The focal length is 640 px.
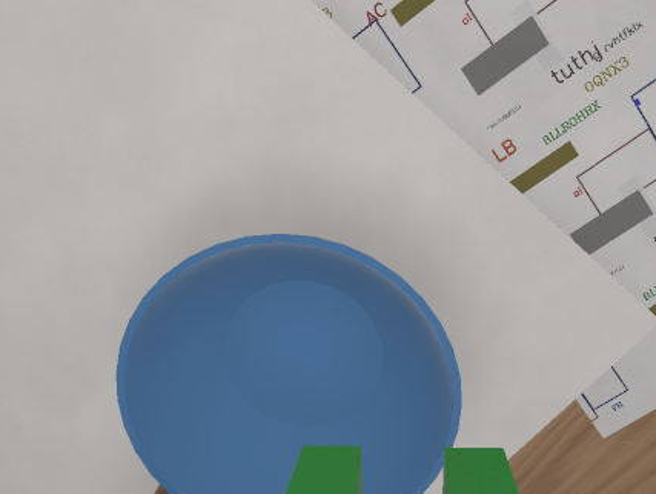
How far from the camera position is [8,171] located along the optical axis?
270 mm

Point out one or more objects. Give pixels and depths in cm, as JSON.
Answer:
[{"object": "bowl", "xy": [284, 377], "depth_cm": 27.8}]

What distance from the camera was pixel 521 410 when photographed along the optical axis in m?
0.28

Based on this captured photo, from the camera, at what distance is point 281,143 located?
0.26 meters

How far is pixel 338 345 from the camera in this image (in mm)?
272

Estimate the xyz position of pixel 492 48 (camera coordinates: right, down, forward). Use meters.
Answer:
(0.061, -0.073, 0.239)

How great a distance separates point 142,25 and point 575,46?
0.16 m

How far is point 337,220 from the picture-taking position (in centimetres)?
26.1

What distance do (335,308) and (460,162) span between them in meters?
0.08

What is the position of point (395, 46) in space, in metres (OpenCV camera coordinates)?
(0.026, -0.074, 0.243)

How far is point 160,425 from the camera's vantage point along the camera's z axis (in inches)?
10.18

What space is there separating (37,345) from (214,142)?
122mm

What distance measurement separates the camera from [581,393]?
0.27 meters

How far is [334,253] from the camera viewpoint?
236 millimetres
